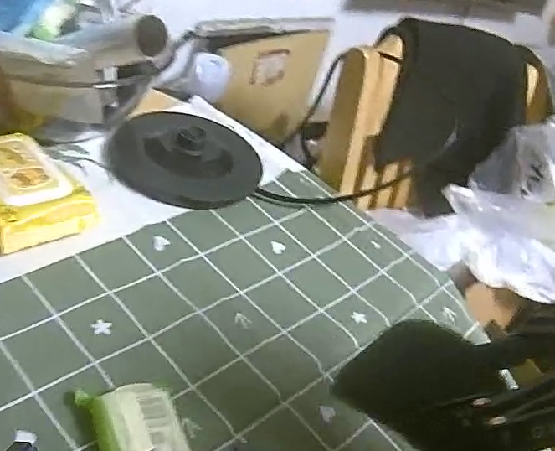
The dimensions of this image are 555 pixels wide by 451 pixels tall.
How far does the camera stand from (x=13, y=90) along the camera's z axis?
0.496m

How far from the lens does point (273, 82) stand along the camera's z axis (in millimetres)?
1172

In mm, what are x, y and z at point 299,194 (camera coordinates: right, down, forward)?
(22, -31, 631)

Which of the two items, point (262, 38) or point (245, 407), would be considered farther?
point (262, 38)

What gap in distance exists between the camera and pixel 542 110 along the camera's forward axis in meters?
0.894

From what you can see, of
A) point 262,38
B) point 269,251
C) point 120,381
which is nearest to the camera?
point 120,381

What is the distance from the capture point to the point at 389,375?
12.79 inches

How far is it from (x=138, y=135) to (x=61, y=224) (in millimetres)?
169

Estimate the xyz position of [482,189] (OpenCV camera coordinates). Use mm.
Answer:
(268, -52, 777)

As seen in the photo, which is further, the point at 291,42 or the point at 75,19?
the point at 291,42

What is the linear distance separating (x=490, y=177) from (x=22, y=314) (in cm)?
60.3

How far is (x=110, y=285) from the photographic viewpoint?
46.1 cm

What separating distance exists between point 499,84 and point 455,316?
0.374 metres

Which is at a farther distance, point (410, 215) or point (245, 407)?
point (410, 215)

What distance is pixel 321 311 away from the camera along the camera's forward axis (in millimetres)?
516

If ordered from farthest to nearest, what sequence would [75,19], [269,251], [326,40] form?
[326,40] → [269,251] → [75,19]

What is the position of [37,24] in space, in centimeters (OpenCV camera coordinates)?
(-18.9, -17.2, 46.9)

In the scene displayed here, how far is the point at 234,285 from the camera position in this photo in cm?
50.7

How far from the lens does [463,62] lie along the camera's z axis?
74.3 centimetres

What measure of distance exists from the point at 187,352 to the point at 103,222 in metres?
0.147

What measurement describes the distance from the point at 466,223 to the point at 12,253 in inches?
19.94

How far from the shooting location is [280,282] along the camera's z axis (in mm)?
527

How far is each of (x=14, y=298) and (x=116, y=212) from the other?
0.135m
